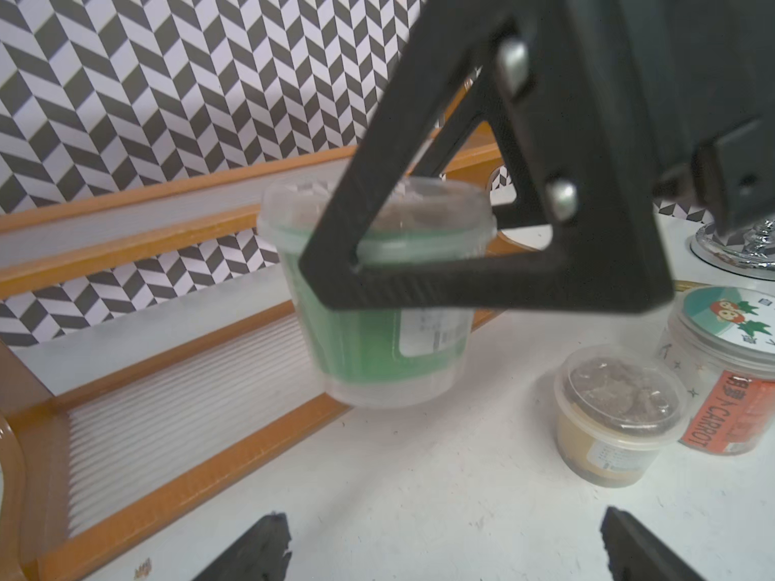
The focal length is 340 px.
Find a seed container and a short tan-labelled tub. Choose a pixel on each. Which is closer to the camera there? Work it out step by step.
Seed container: at (381, 343), depth ~ 11.5 cm
Short tan-labelled tub: at (618, 417), depth ~ 20.3 cm
Depths: 11.5 < 20.3
Answer: seed container
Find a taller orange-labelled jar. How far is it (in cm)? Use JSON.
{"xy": [744, 369], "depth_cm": 20.7}
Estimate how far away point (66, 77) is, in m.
0.367
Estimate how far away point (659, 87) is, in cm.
5.4
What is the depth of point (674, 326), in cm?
24.2
